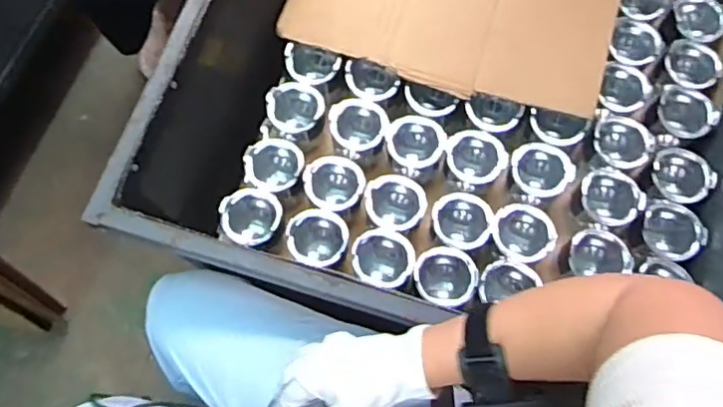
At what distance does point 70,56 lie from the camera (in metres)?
1.413

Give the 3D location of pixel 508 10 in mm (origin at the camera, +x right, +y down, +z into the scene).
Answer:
(238, -312, 964)

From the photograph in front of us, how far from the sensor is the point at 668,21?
99.4 centimetres

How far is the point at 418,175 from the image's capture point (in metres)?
0.915

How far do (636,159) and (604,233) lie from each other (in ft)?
0.473

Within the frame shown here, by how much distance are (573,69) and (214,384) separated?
0.694 meters

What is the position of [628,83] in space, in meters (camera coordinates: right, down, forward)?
(0.421, -0.189, 0.936)

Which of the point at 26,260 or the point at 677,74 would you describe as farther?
the point at 26,260

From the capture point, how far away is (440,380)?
475mm

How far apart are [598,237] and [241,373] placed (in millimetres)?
527

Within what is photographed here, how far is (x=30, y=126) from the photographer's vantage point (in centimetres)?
138.1

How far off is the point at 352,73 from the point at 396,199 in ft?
0.735

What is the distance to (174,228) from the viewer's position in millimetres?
634

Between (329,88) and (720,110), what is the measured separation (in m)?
0.620

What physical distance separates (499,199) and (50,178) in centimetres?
101.6

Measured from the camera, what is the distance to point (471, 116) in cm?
90.7

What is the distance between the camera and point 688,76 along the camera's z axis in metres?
0.983

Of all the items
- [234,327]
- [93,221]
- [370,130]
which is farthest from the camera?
[370,130]

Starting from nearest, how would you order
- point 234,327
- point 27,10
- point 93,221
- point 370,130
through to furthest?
point 93,221
point 234,327
point 370,130
point 27,10

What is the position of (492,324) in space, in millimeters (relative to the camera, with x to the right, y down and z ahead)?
(101, 93, 457)

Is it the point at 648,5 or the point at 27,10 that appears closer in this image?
the point at 648,5

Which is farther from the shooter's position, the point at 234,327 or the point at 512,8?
the point at 512,8

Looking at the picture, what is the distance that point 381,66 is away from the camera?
919mm
